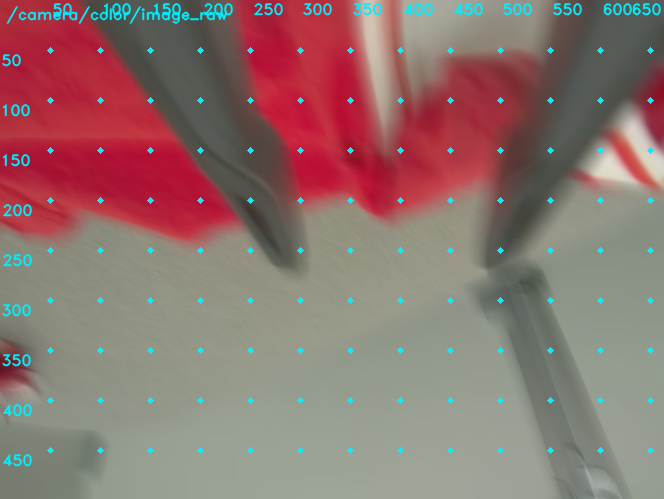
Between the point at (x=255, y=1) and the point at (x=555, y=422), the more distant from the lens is the point at (x=555, y=422).
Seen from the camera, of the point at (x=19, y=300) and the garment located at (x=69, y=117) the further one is the point at (x=19, y=300).
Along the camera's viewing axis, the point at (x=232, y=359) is 38.4 centimeters out.
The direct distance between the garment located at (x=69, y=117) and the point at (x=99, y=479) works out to 107.9 centimeters.
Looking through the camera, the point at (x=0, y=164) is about 18.2 centimeters away.
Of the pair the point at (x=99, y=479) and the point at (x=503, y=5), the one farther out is the point at (x=99, y=479).
